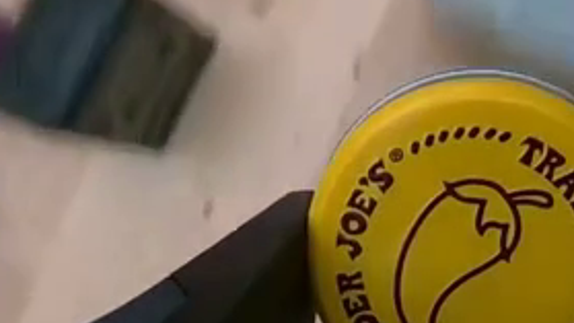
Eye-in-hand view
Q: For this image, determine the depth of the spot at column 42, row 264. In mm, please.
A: 301
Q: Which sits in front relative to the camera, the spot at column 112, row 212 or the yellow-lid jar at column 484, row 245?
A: yellow-lid jar at column 484, row 245
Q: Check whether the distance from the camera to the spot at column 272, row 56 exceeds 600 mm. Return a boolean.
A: false
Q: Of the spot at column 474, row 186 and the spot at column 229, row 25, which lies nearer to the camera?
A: spot at column 474, row 186
